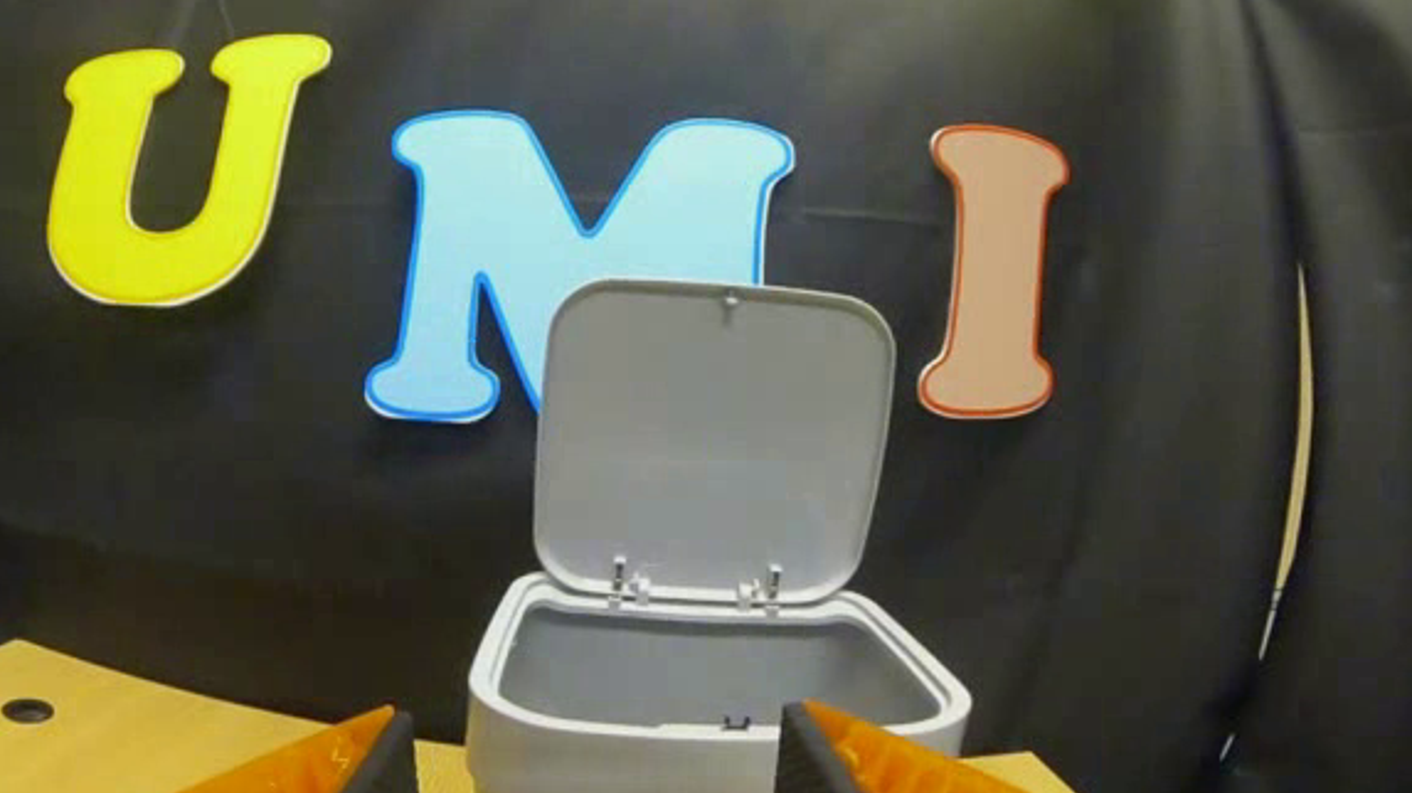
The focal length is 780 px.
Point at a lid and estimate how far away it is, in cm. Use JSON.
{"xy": [715, 382], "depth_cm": 41.0}
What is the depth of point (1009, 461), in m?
0.656
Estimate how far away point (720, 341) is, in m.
0.405
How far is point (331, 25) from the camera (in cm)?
62.8
